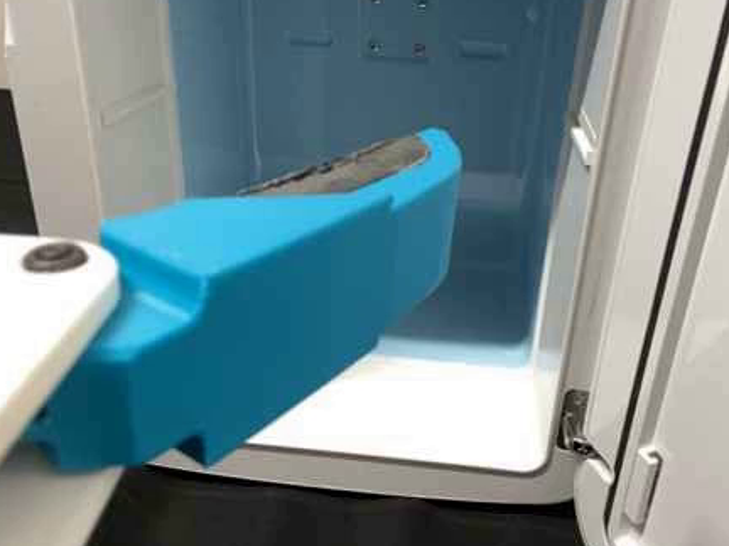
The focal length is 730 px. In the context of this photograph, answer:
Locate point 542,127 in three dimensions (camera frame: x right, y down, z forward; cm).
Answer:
(12.0, -9.8, 48.5)

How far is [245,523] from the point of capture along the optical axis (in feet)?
1.230

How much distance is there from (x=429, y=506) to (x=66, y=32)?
276 millimetres

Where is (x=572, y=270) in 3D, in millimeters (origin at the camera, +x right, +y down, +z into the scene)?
(92, -1, 320)

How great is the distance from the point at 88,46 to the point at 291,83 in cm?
20.5

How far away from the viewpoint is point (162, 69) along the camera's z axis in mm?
369

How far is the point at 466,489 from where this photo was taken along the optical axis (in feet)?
1.235

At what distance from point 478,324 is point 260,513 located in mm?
181

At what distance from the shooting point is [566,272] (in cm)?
34.1

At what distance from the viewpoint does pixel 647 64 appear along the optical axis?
10.43 inches

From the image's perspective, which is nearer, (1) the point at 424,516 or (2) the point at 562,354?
(2) the point at 562,354

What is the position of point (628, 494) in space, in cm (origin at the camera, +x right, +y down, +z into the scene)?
(11.0, 9.3, 30.6)

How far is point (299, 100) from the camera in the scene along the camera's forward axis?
501 mm

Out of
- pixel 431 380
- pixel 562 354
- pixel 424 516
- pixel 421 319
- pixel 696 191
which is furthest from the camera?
pixel 421 319

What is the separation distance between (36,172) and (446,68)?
265 mm

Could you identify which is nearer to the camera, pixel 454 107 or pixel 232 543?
pixel 232 543

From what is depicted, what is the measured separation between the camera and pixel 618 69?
0.882 feet

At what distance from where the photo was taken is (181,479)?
39.9 centimetres

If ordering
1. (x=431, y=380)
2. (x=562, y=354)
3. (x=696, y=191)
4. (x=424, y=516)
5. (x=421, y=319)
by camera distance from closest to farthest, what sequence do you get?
1. (x=696, y=191)
2. (x=562, y=354)
3. (x=424, y=516)
4. (x=431, y=380)
5. (x=421, y=319)

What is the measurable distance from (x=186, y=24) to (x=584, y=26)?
0.677ft

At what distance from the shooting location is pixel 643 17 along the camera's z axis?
260 millimetres
